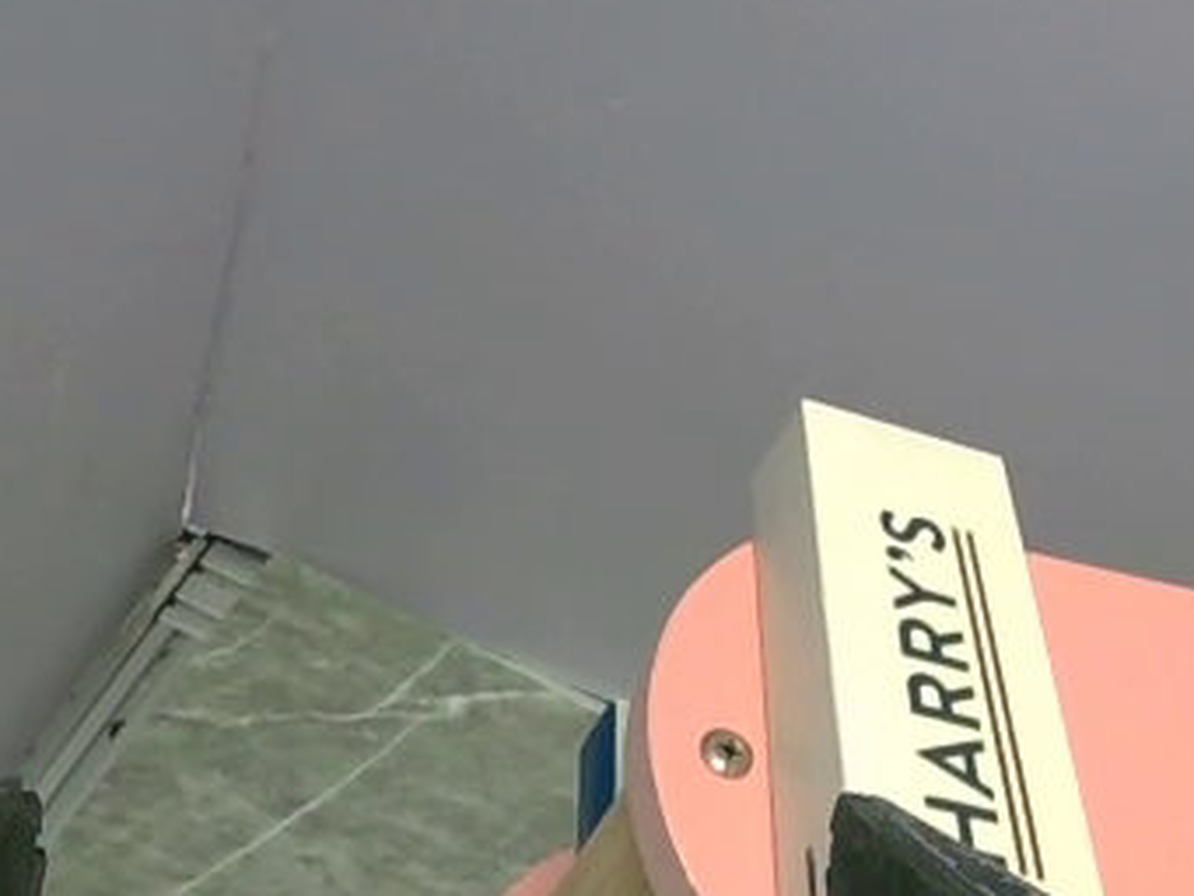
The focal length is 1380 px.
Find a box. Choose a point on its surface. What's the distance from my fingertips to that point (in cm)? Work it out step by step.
Where the fingertips would meet: at (430, 819), depth ~ 14.9 cm
Box: at (905, 656), depth ~ 29.3 cm
Forward = object depth - fingertip depth = 29.3 - 14.9 = 14.4 cm
Right of the fingertips ~ 9.6 cm
Down from the fingertips ~ -1.8 cm
Straight-line distance = sqrt(forward**2 + right**2 + down**2) = sqrt(14.4**2 + 9.6**2 + (-1.8)**2) = 17.4 cm
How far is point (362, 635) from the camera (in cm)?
77.5
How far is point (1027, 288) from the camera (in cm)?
54.7
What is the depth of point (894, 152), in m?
0.53
